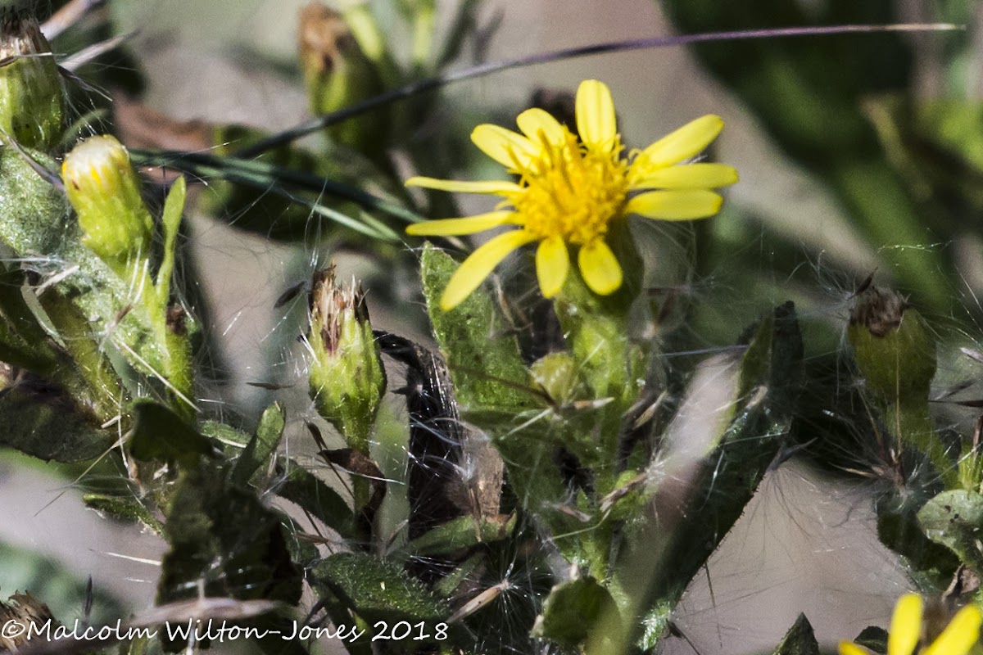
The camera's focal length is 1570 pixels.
Of point (838,119) and the yellow flower center, the one nearer the lens is the yellow flower center.
As far as I can tell, the thistle-like bud located at (345,359) is 4.0 in from the camera.
The distance from the serrated leaf located at (475,341) to the yellow flower center located at (571,190) is 0.5 in.
The blurred leaf located at (727,464) is at a depth of 4.0 in.
